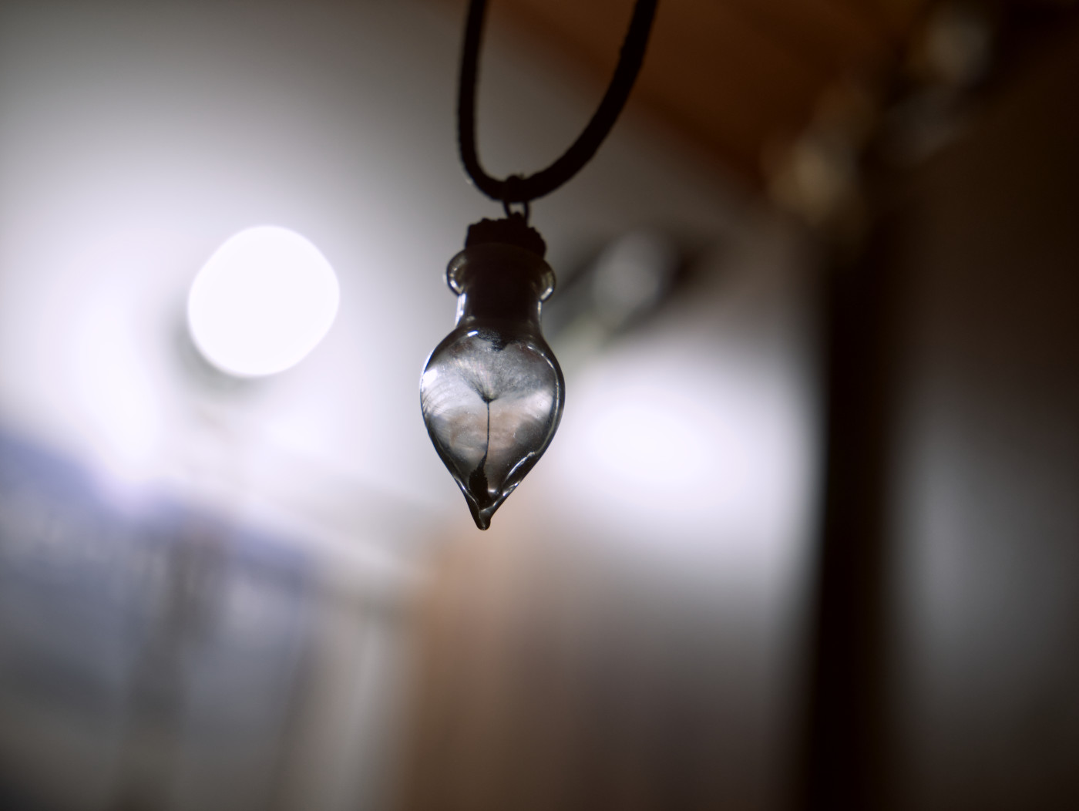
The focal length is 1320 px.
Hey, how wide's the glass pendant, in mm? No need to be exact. Probably around 14 mm.
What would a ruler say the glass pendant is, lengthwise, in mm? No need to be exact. It's about 34 mm long.
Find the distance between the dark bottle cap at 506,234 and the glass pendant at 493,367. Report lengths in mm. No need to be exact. It comes to 21 mm.
